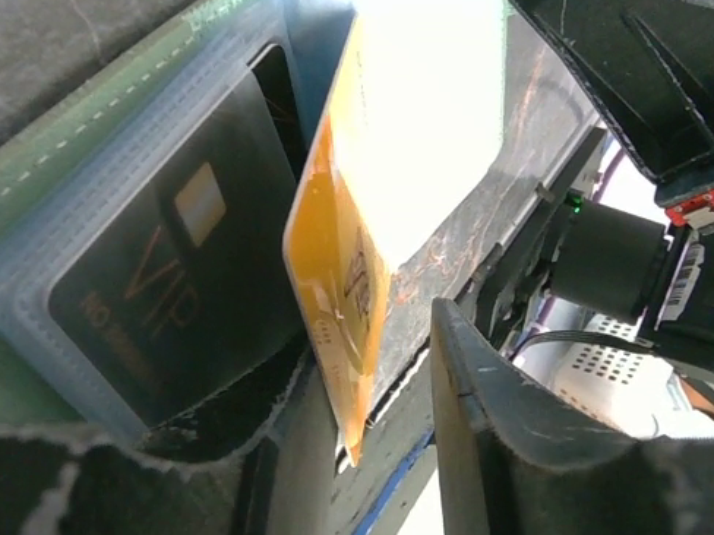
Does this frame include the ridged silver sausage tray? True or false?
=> False.
